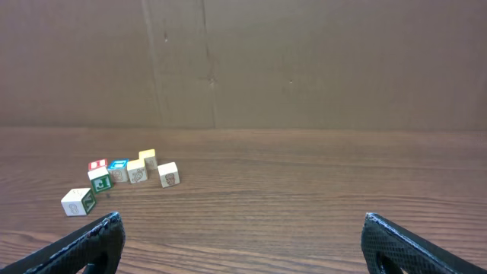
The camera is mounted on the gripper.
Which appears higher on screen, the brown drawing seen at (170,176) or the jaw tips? The brown drawing seen at (170,176).
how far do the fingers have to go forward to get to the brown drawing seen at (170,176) 286 mm.
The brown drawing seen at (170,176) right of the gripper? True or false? False.
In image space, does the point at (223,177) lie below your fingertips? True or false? False.
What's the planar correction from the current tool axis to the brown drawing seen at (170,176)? 125 mm left; 169 mm down.
